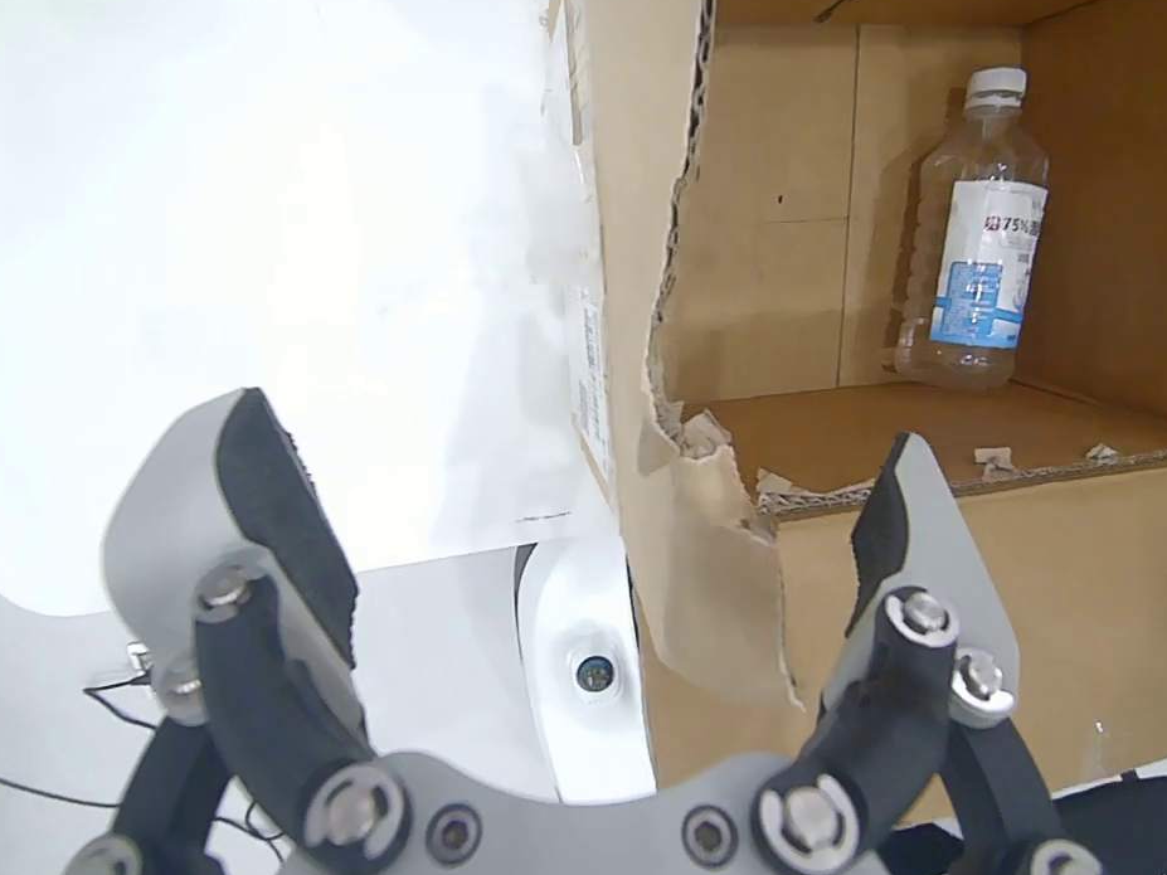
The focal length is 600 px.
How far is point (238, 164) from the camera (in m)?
0.32
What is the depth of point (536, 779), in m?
1.19
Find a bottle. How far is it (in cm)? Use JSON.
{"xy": [981, 204], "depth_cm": 32.3}
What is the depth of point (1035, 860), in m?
0.06
